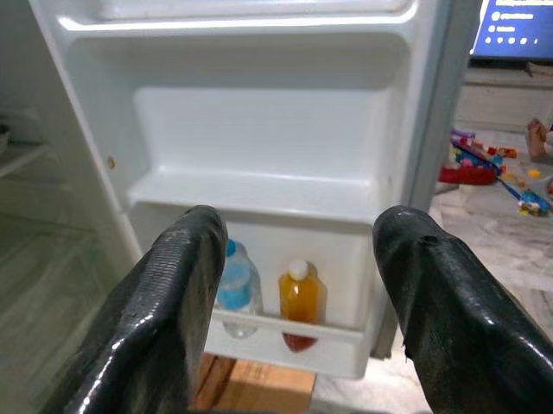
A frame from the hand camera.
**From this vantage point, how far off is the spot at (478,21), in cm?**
29.3 cm

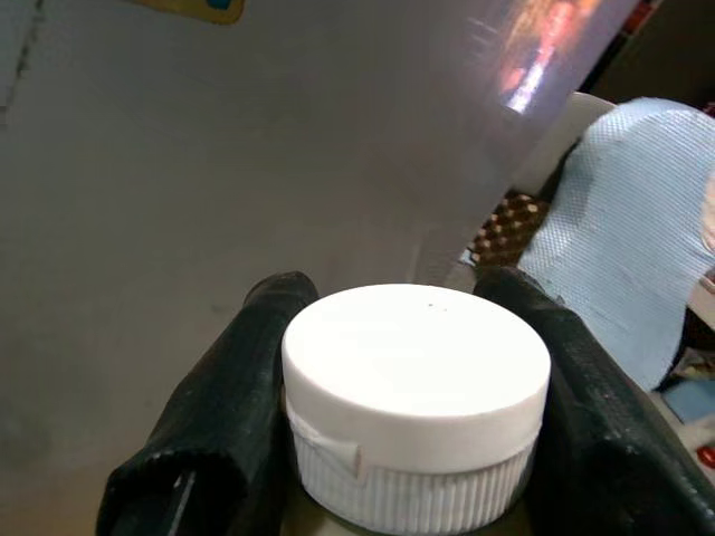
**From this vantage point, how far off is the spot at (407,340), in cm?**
6.5 cm

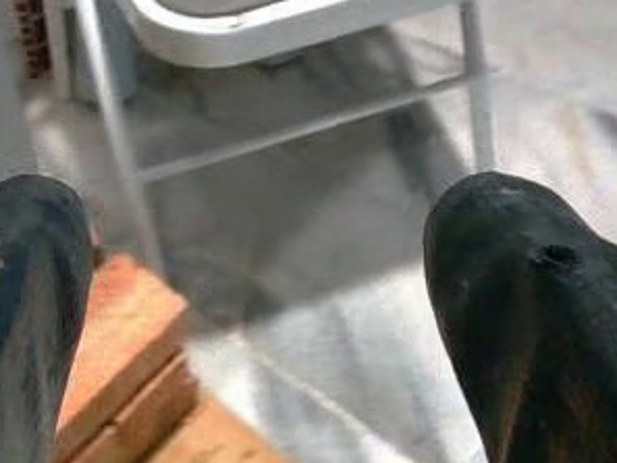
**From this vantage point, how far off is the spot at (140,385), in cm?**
71.9 cm

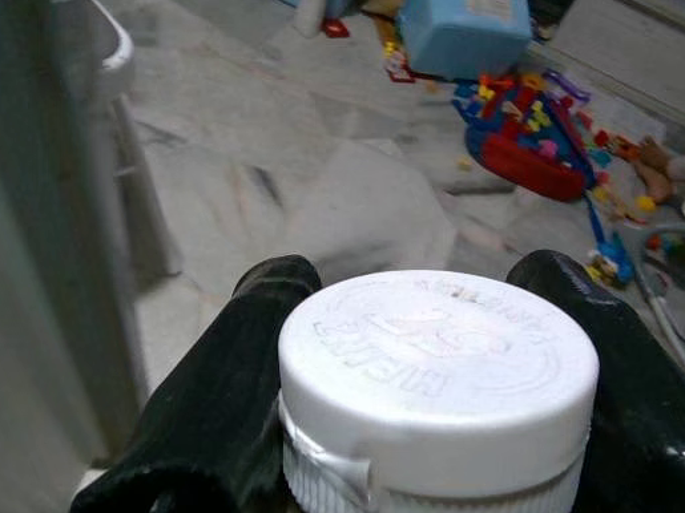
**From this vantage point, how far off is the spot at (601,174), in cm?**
133.2 cm

